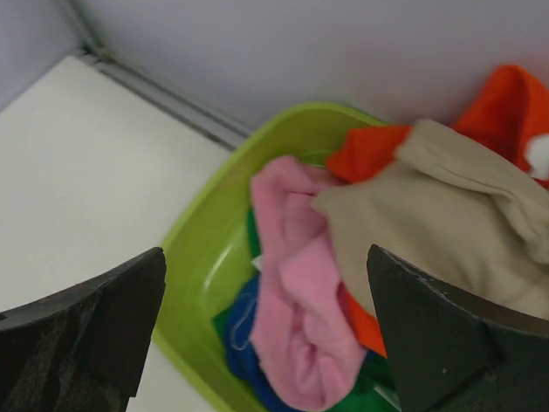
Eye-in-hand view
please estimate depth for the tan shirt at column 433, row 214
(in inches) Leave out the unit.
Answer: 8.3
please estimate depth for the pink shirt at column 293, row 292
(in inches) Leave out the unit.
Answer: 10.1
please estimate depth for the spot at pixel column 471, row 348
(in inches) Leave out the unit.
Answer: 2.9
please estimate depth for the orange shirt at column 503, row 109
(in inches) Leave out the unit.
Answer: 8.5
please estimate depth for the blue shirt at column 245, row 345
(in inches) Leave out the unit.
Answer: 10.8
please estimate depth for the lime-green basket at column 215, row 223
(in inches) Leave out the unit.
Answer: 13.6
